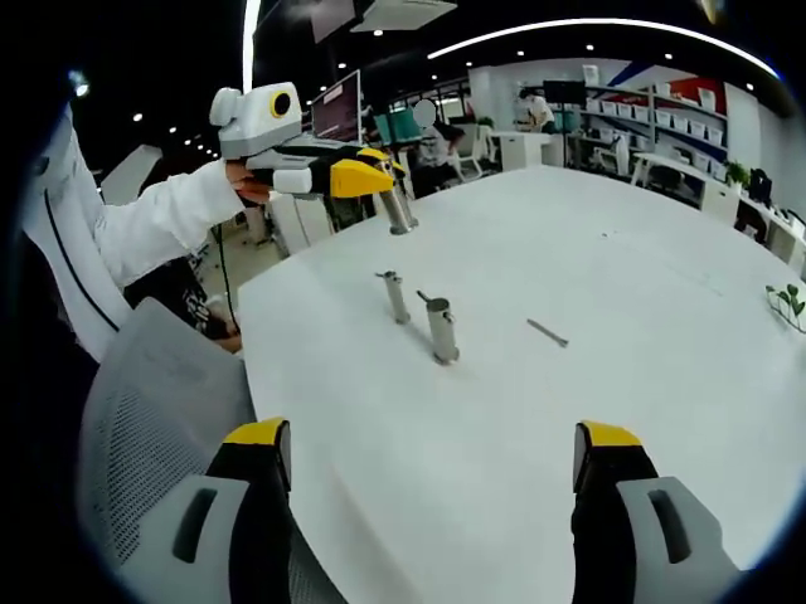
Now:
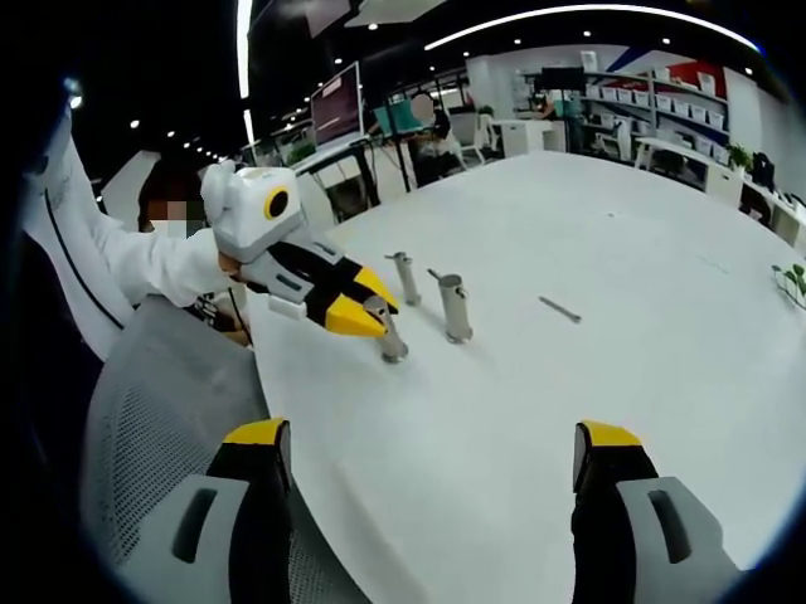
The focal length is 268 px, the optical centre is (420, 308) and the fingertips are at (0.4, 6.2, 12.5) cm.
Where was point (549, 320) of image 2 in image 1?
[537, 343]
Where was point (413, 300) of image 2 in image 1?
[402, 318]
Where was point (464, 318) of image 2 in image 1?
[450, 341]
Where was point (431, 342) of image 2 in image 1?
[418, 362]
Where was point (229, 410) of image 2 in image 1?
[219, 417]
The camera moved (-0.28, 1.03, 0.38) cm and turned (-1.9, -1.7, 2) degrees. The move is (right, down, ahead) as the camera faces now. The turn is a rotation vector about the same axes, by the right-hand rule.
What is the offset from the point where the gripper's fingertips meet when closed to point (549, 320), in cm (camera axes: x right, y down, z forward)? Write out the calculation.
In image 1: (537, 343)
Lens distortion: too large to triangulate
Estimated depth ≈ 24.1 cm
Right of the camera ≈ 12.6 cm
Down from the camera ≈ 1.2 cm
Offset = (right, down, depth) - fingertips = (12.6, 1.2, 24.1) - (0.4, 6.2, 12.5) = (12.2, -5.0, 11.6) cm
Is that point where the fingertips would close? no
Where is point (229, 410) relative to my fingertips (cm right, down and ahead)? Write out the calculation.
In image 1: (219, 417)
Lens distortion: too large to triangulate
Estimated depth ≈ 21.0 cm
Right of the camera ≈ -19.6 cm
Down from the camera ≈ 10.6 cm
Offset = (right, down, depth) - fingertips = (-19.6, 10.6, 21.0) - (0.4, 6.2, 12.5) = (-20.0, 4.4, 8.5) cm
Is that point where the fingertips would close? no
